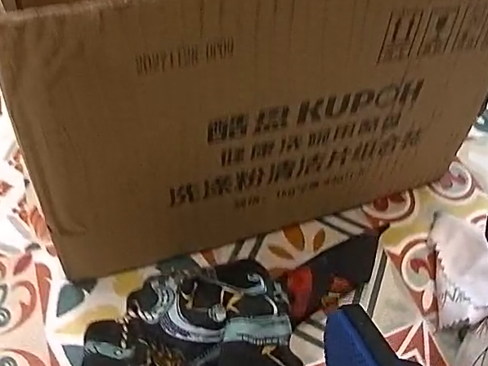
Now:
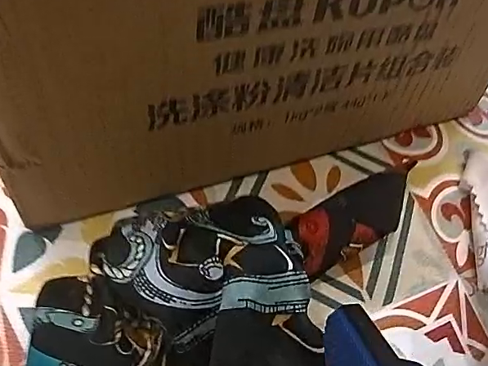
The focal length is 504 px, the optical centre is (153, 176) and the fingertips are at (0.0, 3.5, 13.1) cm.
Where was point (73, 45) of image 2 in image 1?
[117, 149]
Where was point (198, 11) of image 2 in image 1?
[209, 123]
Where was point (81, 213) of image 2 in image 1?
[112, 269]
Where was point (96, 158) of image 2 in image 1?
[127, 227]
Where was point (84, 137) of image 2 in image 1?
[120, 213]
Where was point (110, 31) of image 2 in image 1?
[144, 139]
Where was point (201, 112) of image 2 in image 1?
[210, 193]
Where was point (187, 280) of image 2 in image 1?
[199, 320]
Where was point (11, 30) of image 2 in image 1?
[72, 138]
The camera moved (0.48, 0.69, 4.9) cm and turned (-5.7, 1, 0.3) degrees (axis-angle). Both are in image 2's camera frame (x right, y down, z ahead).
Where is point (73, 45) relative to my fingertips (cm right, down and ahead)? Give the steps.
Match in image 1: (117, 149)
Lens distortion: too large to triangulate
Estimated depth ≈ 12.8 cm
Right of the camera ≈ -2.1 cm
Down from the camera ≈ -3.5 cm
Offset = (right, down, depth) − fingertips = (-2.1, -3.5, 12.8) − (0.0, 3.5, 13.1) = (-2.1, -7.0, -0.3) cm
Would closing now pinch that exact spot? no
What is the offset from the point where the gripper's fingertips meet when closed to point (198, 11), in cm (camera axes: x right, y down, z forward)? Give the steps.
Match in image 1: (209, 123)
Lens distortion: too large to triangulate
Estimated depth ≈ 13.0 cm
Right of the camera = (x − centre x) × depth / focal length = (198 − 153) × 13.0 / 504 = 1.2 cm
Down from the camera = (y − centre y) × depth / focal length = (11 − 176) × 13.0 / 504 = -4.3 cm
Offset = (right, down, depth) − fingertips = (1.2, -4.3, 13.0) − (0.0, 3.5, 13.1) = (1.2, -7.8, -0.1) cm
Would closing now pinch that exact spot? no
